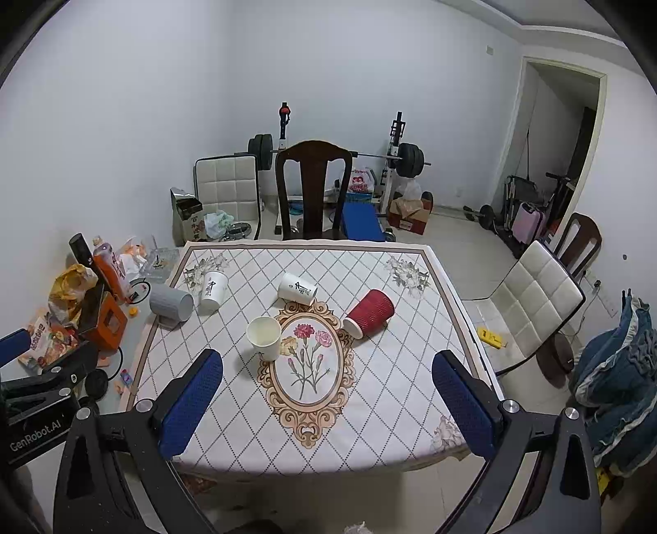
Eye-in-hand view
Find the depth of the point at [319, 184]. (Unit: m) about 1.368 m
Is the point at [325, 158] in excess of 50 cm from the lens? yes
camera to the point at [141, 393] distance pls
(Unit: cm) about 43.3 cm
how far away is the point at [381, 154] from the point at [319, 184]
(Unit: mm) about 1330 mm
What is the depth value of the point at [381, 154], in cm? about 230.6 cm
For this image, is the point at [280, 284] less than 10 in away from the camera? no
